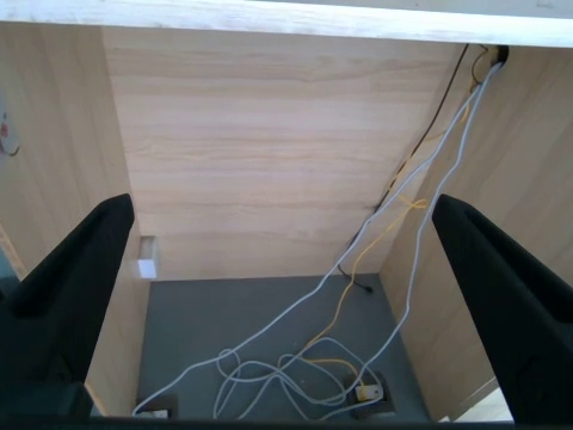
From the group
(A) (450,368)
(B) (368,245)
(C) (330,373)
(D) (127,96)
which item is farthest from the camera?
(B) (368,245)

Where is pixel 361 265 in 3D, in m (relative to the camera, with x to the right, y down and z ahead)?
(0.240, 0.169, 1.316)

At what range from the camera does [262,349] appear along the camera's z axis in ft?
3.722

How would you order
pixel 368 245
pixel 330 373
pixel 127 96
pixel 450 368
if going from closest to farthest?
pixel 127 96 → pixel 450 368 → pixel 330 373 → pixel 368 245

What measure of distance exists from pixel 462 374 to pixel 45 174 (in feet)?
3.169

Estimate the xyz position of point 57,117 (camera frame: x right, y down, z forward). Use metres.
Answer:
(-0.284, -0.121, 0.481)

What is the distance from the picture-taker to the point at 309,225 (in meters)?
1.149

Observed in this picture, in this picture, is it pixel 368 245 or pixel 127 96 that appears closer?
pixel 127 96

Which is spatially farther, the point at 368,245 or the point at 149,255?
the point at 368,245

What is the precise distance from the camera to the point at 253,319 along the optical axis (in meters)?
1.185

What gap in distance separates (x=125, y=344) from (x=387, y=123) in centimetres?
79.1

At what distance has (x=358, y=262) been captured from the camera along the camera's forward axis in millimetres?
1299

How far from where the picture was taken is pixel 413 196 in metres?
1.135

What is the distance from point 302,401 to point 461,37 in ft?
3.316

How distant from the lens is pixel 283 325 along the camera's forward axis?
1187 millimetres

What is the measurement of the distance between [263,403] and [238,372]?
0.103 meters

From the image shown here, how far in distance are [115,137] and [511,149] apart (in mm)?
780

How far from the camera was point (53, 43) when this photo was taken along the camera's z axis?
0.478 m

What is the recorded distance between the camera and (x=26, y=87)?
1.303 feet

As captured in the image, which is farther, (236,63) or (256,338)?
(256,338)

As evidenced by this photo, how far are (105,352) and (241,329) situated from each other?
19.93 inches

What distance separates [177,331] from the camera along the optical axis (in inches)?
44.49

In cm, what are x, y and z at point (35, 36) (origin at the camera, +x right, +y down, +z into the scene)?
(-27.7, -19.7, 42.6)
